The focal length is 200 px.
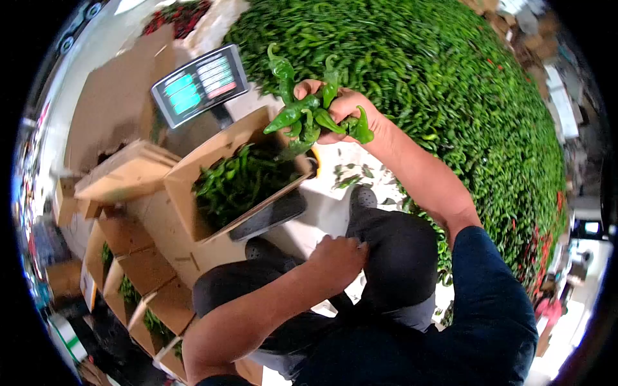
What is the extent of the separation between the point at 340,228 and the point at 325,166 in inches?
9.54

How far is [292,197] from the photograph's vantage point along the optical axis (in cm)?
63.6

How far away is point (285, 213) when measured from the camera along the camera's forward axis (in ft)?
2.10

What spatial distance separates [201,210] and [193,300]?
244 millimetres

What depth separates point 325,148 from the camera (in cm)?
75.1

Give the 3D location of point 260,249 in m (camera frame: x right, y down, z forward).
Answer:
(-0.191, 0.191, 0.662)

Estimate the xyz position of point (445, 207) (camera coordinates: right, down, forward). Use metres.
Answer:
(0.219, 0.020, 0.279)

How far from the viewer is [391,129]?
28.2 centimetres

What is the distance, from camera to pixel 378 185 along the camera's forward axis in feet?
2.55

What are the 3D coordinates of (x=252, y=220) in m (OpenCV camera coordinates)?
(-0.200, 0.081, 0.604)

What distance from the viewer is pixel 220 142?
37.7 cm

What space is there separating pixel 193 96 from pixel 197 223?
32.4cm

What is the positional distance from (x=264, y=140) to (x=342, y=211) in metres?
0.40

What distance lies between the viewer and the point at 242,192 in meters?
0.48

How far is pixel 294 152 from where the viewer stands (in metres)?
0.28

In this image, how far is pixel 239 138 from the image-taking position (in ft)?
1.44
